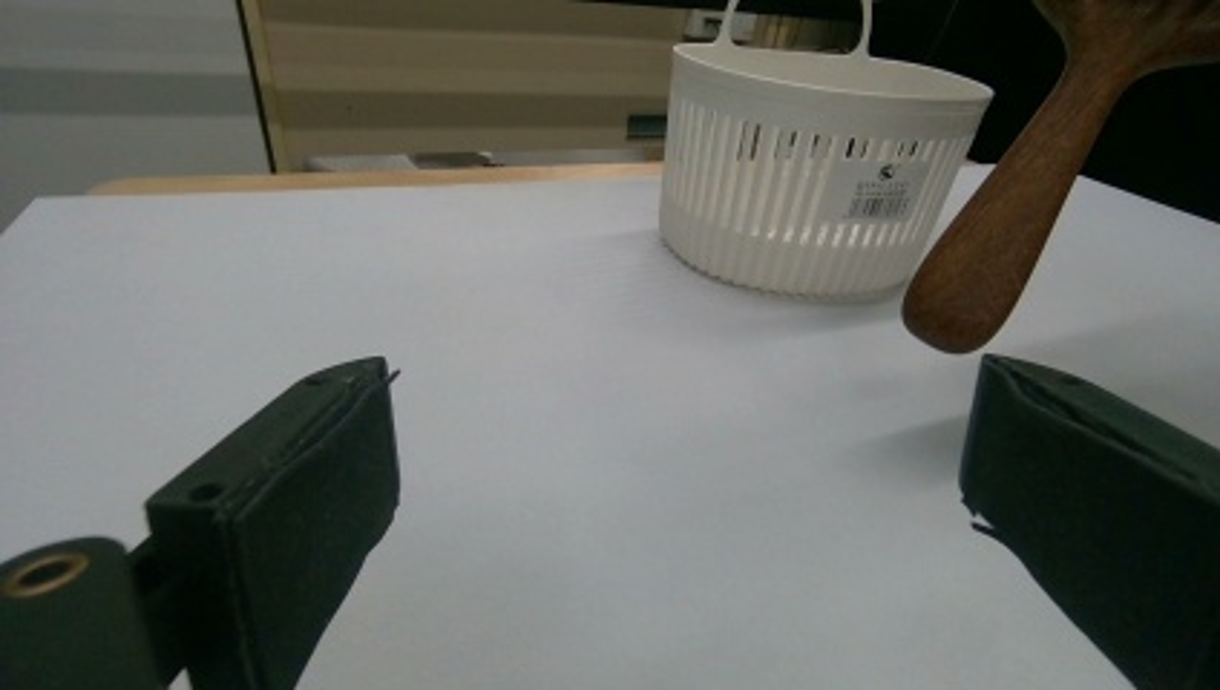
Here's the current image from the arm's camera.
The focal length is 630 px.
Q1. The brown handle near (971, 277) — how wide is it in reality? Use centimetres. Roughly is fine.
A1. I'd put it at 2 cm.

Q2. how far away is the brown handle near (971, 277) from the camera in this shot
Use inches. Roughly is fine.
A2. Roughly 8 in from the viewpoint.

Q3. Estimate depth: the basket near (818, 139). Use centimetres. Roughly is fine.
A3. Around 27 cm.

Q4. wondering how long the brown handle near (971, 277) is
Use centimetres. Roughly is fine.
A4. I'd put the brown handle near (971, 277) at 10 cm.

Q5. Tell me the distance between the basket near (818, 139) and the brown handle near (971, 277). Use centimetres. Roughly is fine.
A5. roughly 10 cm

